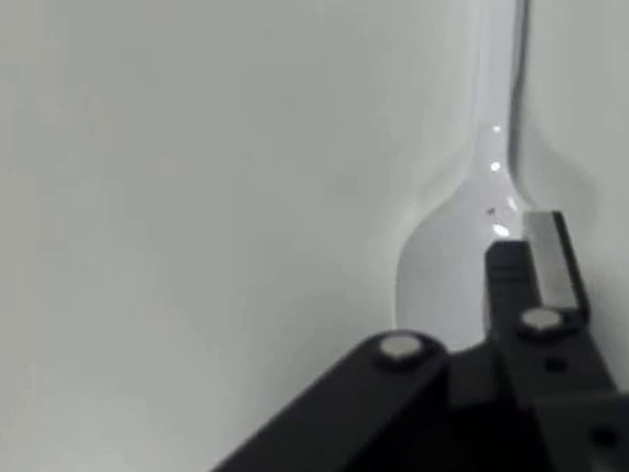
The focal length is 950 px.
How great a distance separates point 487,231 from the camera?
21.1 cm

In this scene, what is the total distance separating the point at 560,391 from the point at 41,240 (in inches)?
5.72

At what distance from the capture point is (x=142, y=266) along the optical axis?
22.4cm

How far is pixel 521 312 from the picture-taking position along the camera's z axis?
0.428 feet

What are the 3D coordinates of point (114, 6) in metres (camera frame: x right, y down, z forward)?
(-0.040, -0.047, 0.197)

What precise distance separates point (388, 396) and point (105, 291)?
0.128 metres

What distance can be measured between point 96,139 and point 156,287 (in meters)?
0.037

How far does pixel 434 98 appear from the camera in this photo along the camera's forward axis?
0.199 m

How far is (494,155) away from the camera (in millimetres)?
203

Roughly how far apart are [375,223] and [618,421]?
0.392 ft

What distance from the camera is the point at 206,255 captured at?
0.725ft

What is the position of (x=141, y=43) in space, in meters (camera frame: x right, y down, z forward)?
(-0.035, -0.040, 0.200)

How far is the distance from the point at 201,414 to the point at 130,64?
8.8 cm

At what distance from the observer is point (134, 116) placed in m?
0.208

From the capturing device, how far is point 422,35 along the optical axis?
193 mm

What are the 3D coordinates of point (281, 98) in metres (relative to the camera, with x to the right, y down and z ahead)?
(-0.006, -0.029, 0.203)

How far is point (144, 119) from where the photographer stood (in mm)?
208
